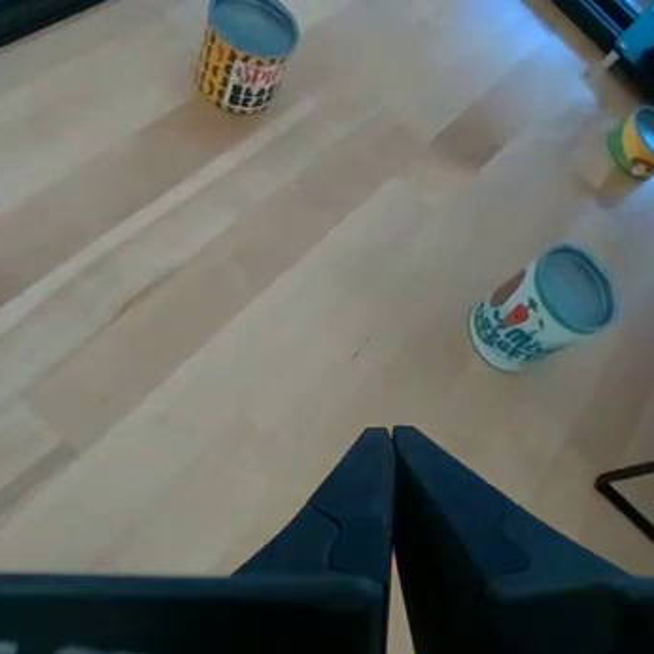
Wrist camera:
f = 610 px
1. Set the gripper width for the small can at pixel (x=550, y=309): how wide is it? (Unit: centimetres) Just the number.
5.9
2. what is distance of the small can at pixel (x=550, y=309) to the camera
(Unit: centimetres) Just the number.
39.8
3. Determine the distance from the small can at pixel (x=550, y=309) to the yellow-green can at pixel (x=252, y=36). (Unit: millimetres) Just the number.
273
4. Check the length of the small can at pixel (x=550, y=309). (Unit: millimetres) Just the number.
103
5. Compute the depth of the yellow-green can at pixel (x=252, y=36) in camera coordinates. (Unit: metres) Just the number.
0.417
